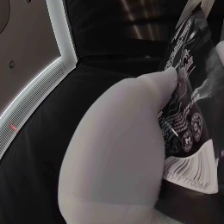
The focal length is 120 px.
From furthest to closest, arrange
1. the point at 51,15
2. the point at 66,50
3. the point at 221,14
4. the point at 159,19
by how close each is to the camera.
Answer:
the point at 66,50 > the point at 51,15 > the point at 159,19 > the point at 221,14

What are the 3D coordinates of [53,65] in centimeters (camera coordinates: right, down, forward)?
(-67.9, -39.4, 124.9)

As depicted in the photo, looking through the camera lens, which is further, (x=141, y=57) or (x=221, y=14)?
(x=141, y=57)

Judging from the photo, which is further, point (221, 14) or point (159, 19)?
point (159, 19)

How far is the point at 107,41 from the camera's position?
3.842 feet

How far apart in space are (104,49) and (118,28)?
0.262 meters

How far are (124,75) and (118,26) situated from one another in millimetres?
398

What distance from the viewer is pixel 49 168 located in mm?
711

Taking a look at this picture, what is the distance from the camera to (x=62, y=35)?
1217 millimetres

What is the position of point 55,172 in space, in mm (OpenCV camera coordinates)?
(-366, 295, 686)

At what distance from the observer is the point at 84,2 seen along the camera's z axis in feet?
3.308

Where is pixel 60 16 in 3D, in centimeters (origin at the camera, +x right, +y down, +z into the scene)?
(-63.4, -80.6, 110.9)

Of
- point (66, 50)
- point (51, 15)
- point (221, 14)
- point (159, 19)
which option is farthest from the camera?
point (66, 50)

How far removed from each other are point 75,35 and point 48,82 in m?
0.522

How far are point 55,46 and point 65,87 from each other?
397 mm

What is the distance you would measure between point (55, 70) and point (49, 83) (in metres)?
0.136

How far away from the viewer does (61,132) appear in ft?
2.855

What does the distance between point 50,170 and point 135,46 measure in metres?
1.105

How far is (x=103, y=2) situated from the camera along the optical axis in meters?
0.941

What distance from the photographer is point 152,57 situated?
1064 mm

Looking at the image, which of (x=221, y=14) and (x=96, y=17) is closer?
(x=221, y=14)

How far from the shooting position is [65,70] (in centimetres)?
138.1

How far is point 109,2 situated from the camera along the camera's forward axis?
92.3 cm
